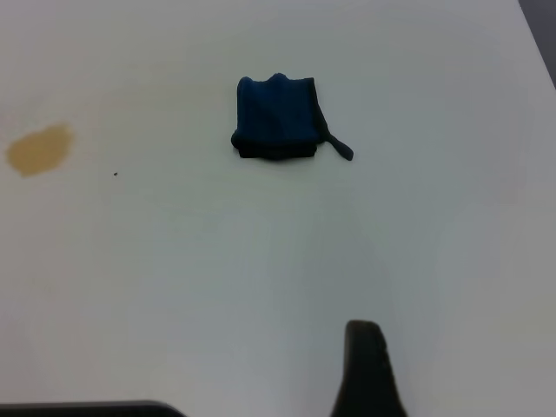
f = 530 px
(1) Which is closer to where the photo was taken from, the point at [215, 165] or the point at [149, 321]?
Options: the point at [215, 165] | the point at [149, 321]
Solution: the point at [149, 321]
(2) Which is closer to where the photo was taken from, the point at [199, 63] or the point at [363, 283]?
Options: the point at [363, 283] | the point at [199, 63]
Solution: the point at [363, 283]
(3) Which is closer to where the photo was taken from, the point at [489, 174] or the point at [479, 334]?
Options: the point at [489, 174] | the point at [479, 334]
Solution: the point at [479, 334]
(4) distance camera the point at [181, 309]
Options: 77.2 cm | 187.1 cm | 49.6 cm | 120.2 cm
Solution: 49.6 cm
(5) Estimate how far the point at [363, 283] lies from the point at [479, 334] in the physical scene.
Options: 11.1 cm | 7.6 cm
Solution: 11.1 cm
